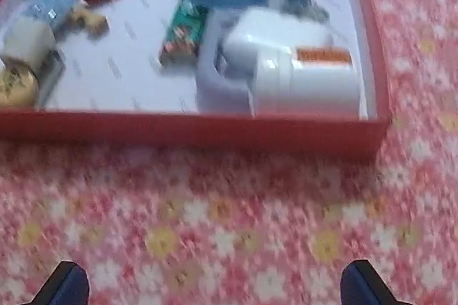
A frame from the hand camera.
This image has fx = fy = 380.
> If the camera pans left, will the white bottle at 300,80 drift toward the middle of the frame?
no
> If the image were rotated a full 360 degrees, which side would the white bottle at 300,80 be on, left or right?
right
